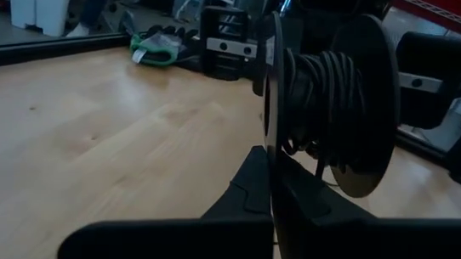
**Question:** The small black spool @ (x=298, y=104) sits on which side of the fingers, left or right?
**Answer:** right

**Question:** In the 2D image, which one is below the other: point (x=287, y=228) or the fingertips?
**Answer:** point (x=287, y=228)

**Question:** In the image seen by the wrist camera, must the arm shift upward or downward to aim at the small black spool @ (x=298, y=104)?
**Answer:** up

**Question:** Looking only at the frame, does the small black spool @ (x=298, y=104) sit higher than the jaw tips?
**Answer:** yes

